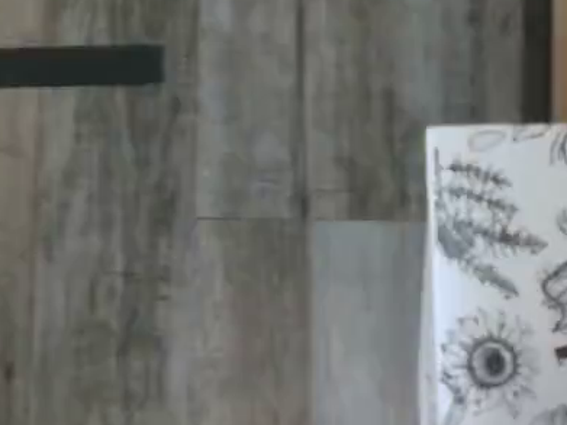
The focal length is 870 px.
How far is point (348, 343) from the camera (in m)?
0.397
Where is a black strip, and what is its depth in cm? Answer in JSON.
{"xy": [119, 65], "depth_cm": 40.6}
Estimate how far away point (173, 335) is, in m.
0.395
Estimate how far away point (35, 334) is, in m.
0.396
